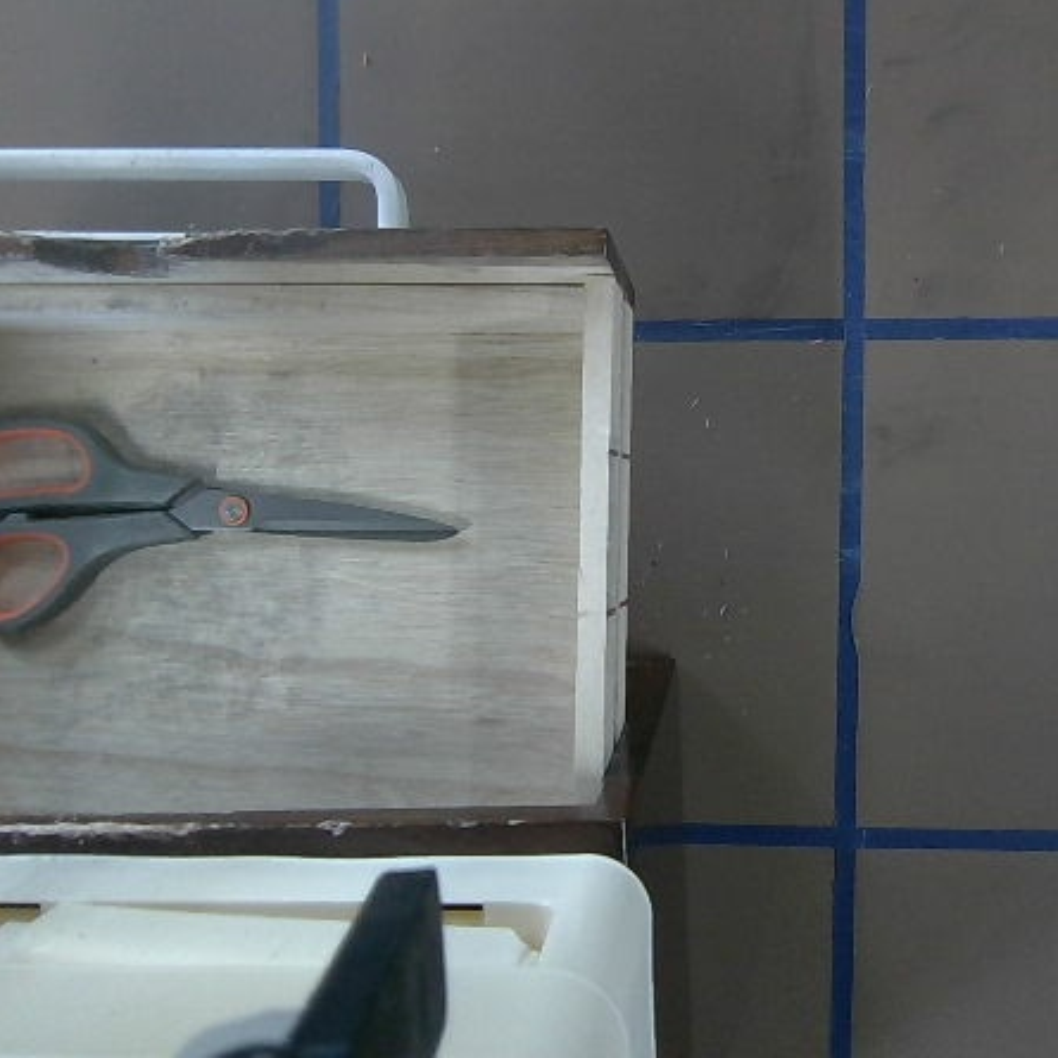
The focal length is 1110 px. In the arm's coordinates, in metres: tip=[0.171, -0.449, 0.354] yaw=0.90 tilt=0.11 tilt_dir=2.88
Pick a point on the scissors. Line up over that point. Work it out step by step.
Scissors: pixel (67, 500)
Going straight down, the gripper lands at: (756, 614)
Offset right in the image ≈ -0.249 m
Offset up in the image ≈ 0.061 m
Image right, in the arm's axes = (cos(yaw), sin(yaw)) = (cos(0.90), sin(0.90)) = (0.622, 0.783)
Image up, in the arm's axes = (-sin(yaw), cos(yaw)) = (-0.783, 0.622)
Move = offset right * image right + offset up * image up = -0.249 * (0.622, 0.783) + 0.061 * (-0.783, 0.622) = (-0.203, -0.157) m
New position = tip + move = (0.171, -0.449) + (-0.203, -0.157) = (-0.032, -0.606) m
Distance to move = sqrt((-0.203)^2 + (-0.157)^2) = 0.257 m
Lined up before the move (within 0.02 m)? 0.257 >= 0.02, so no
